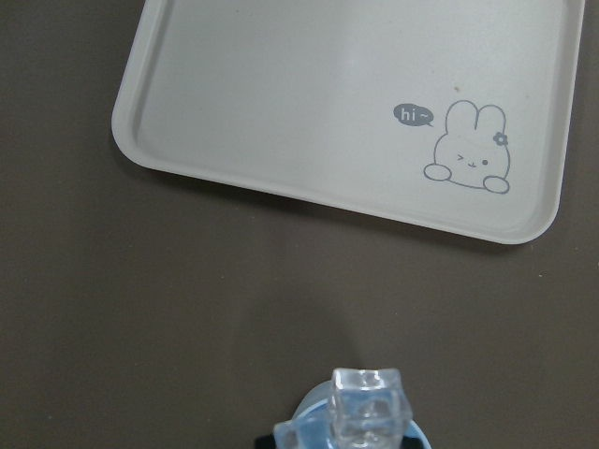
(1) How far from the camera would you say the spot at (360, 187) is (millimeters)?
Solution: 300
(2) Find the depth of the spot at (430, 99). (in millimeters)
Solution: 309
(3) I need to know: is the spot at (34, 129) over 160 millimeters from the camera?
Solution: yes
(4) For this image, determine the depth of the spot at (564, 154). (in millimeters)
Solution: 303
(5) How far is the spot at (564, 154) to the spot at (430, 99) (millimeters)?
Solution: 102
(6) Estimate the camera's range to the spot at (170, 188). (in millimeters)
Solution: 301
